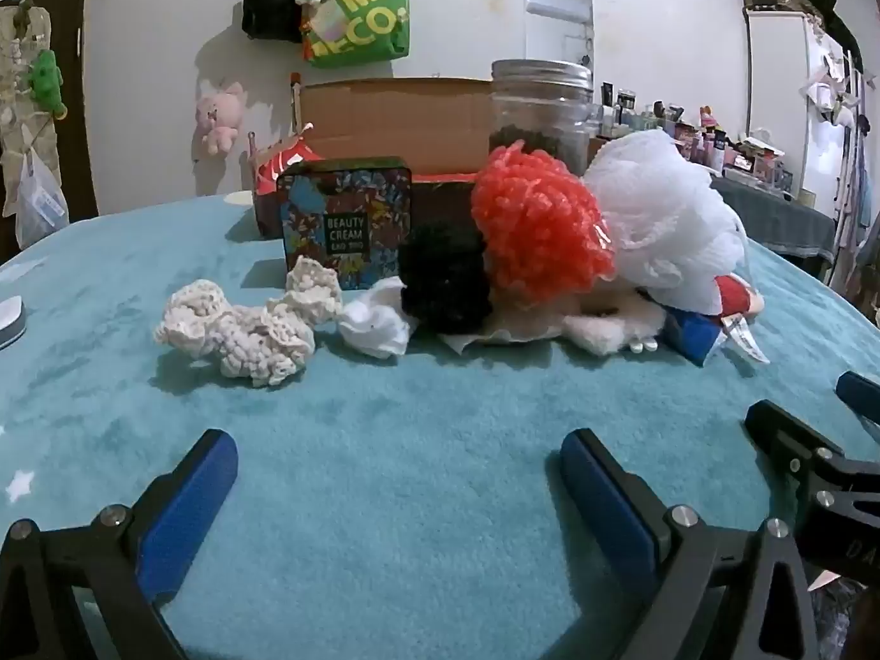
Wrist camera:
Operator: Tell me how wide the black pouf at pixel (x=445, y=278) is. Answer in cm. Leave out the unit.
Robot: 3.2
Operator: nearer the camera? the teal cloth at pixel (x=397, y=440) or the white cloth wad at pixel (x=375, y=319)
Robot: teal cloth
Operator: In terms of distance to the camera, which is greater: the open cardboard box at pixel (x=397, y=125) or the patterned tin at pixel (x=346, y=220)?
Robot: open cardboard box
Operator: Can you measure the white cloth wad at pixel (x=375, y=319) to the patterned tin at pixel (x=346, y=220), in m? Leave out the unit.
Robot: 0.069
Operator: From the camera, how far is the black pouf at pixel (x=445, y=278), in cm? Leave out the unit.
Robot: 14.1
